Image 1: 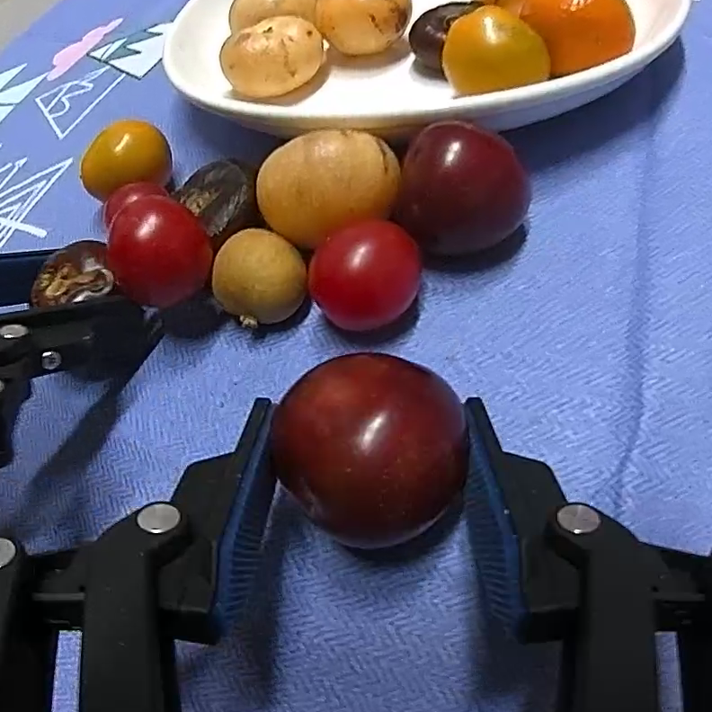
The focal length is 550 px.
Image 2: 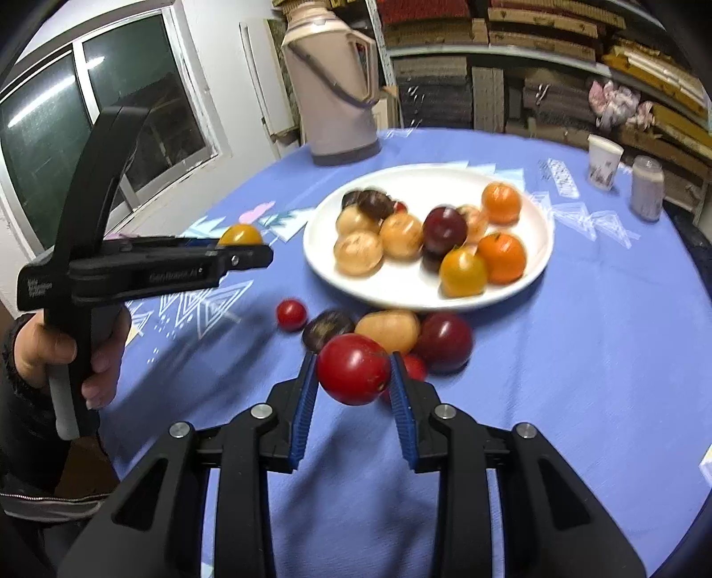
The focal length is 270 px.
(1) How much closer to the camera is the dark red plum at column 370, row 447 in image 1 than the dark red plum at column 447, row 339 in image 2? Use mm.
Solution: 63mm
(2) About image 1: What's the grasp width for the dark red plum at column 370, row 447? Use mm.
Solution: approximately 39mm
